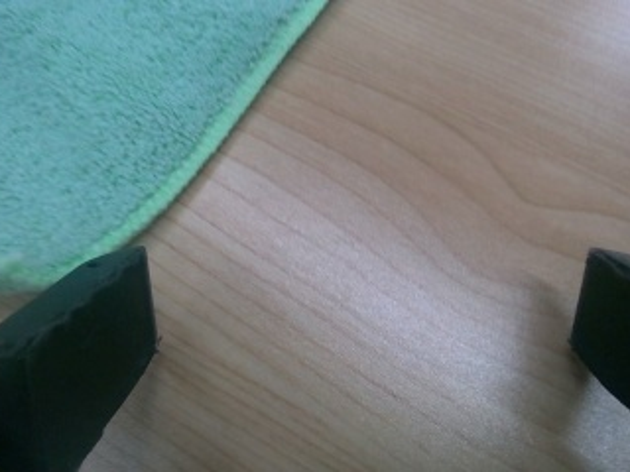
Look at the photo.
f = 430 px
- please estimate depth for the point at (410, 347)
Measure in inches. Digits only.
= 3.9
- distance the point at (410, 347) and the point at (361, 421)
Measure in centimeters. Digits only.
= 2.0
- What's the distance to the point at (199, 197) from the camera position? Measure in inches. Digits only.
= 4.6
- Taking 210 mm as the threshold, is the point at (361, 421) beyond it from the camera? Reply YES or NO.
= NO
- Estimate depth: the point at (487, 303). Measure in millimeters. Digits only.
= 102
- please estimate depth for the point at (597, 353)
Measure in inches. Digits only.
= 3.1
